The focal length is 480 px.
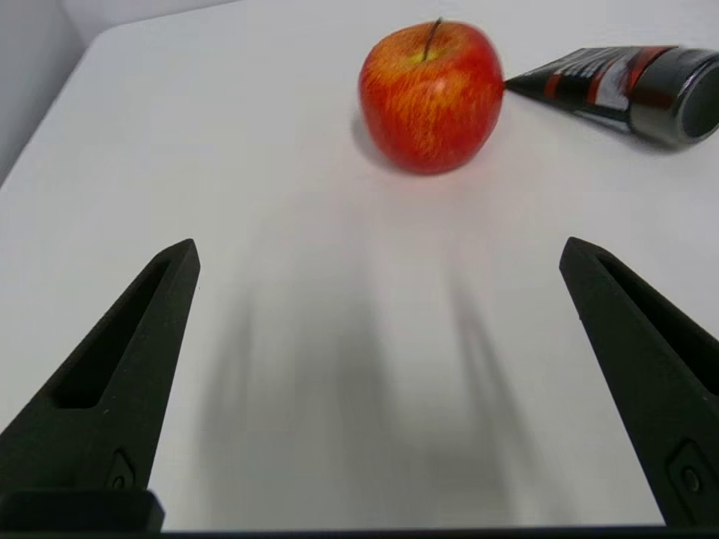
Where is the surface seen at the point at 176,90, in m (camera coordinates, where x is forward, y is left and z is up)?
(0.412, 0.157, 0.153)

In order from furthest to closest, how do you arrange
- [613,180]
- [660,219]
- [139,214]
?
[139,214] → [613,180] → [660,219]

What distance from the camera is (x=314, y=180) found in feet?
0.99

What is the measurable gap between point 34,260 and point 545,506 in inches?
12.07

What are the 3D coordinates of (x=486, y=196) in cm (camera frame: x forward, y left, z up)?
(27.2, -7.1, 4.1)

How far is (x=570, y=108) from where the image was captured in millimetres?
304

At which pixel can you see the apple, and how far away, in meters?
[430, 94], 0.247 meters

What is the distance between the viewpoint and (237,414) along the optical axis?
20.6 cm

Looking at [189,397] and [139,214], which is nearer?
[189,397]

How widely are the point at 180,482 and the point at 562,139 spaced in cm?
27.6

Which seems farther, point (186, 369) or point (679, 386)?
point (186, 369)

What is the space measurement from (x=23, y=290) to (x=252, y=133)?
0.18m

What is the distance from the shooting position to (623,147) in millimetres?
283

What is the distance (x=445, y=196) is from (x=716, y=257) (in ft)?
0.43

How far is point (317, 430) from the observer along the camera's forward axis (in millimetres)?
196

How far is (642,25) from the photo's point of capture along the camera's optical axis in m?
0.37

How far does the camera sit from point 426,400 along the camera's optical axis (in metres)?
0.20

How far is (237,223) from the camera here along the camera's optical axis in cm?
28.8
